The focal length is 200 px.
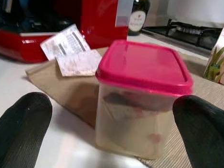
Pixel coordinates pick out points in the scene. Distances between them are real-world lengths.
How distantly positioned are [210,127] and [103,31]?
1.004 feet

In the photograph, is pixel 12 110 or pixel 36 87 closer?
pixel 12 110

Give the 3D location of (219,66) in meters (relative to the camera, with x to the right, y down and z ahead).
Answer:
(0.164, -0.027, 0.311)

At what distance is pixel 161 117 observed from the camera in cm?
13.8

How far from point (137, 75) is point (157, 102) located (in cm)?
2.2

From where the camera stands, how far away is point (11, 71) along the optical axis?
0.271 metres

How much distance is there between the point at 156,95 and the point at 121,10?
27.8 cm

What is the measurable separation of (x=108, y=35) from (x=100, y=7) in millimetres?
55

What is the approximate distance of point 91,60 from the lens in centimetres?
29.2

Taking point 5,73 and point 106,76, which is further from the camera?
point 5,73

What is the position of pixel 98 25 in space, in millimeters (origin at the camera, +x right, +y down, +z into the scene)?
(-23, -103, 343)

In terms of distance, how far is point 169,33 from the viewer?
1.878ft

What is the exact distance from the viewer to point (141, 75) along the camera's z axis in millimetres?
131

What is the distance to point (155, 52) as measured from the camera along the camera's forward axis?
7.40 inches

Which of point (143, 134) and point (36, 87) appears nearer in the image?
point (143, 134)

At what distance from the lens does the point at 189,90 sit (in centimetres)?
12.6

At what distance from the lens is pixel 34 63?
298mm

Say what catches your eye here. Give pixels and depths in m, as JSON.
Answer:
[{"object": "container", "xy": [141, 99], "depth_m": 0.132}]
